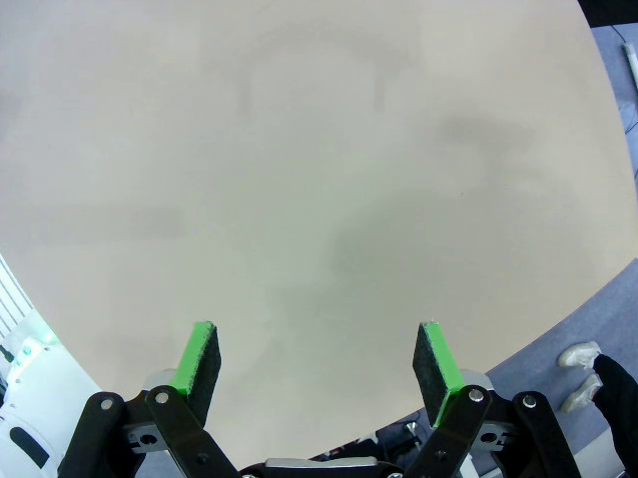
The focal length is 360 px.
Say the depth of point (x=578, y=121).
approximately 26.1 centimeters
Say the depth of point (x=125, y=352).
approximately 29.4 centimeters
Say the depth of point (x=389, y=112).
approximately 25.1 centimeters
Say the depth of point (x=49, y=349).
approximately 40.8 centimeters
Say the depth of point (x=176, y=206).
approximately 25.9 centimeters
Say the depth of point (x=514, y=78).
approximately 24.7 centimeters
